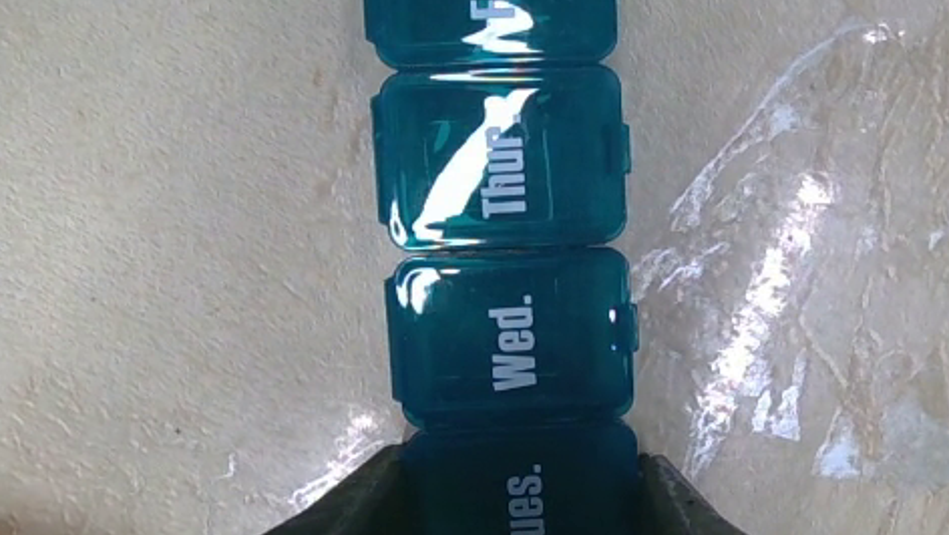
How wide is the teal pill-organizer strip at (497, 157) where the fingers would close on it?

About 2.8 centimetres

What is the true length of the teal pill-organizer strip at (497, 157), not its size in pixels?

About 4.1 centimetres

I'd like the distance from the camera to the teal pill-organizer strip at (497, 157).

About 12.5 centimetres

